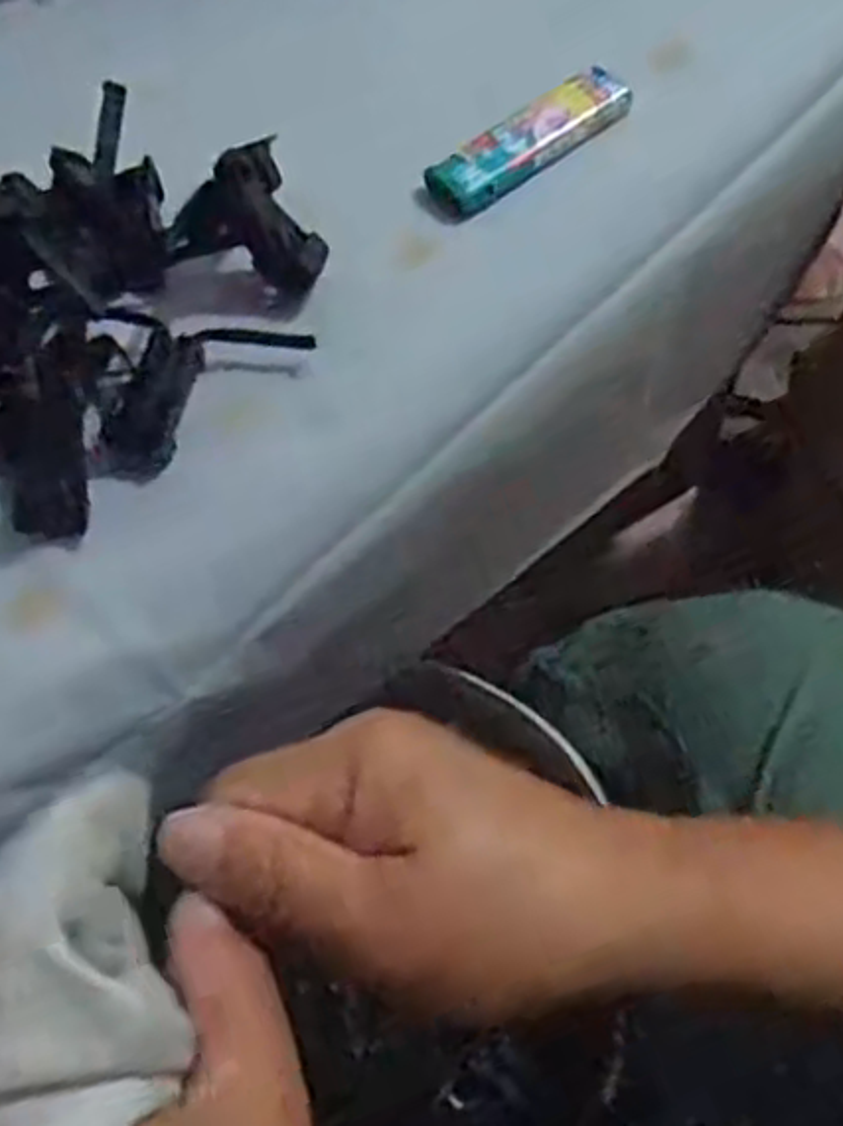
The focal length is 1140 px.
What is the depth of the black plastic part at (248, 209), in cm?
36.8
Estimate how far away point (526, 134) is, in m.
0.399
